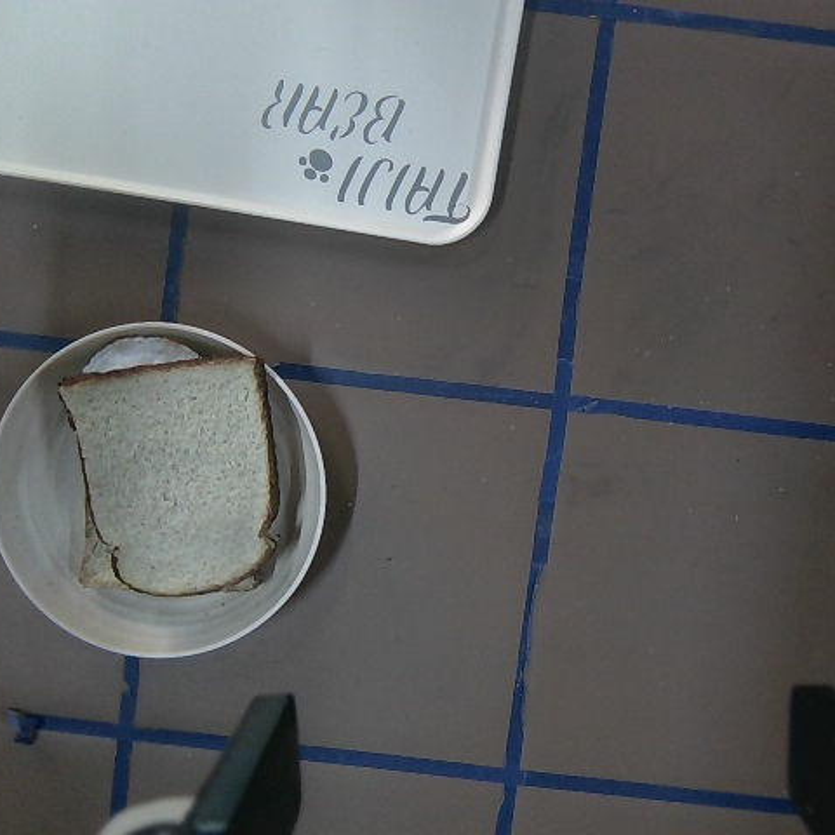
**Question:** Relative to my fingertips, how far to the side is the plate located at <35, 482>? No need to be exact.
**Answer:** 0.28 m to the left or so.

**Question:** How far ahead along the tool axis is the plate located at <35, 482> from the TCP? No need to be exact.
**Answer:** 0.33 m forward.

**Question:** The bread located at <174, 444>: how far above or below the gripper axis, as the wrist camera sees it? No need to be exact.
**Answer:** Estimate: 0.01 m up.

**Question:** Align with the bread located at <174, 444>: left or right?
**Answer:** Left.

**Question:** Say the depth of the bread located at <174, 444>. No need to be exact.
**Answer:** 0.46 m from the camera.

